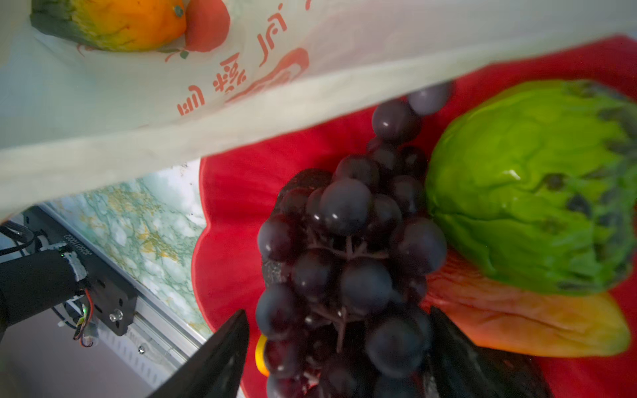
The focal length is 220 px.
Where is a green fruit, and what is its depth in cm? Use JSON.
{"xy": [531, 183], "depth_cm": 6.6}
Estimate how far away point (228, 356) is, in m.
0.077
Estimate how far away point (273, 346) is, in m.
0.083
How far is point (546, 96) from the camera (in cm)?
7.1
